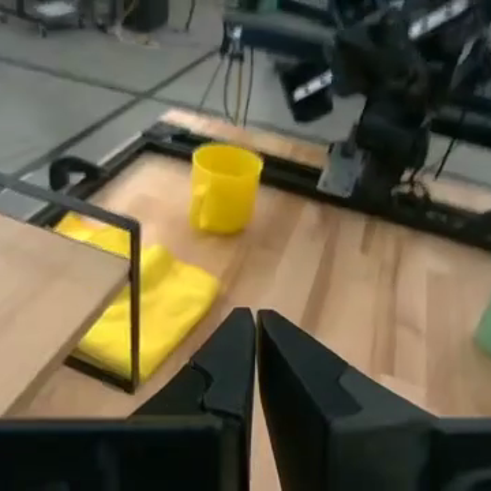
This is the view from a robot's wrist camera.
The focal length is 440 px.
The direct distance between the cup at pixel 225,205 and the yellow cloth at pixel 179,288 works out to 126 millimeters.
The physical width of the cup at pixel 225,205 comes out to 82 millimeters.
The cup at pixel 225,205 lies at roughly 536 millimeters from the camera.
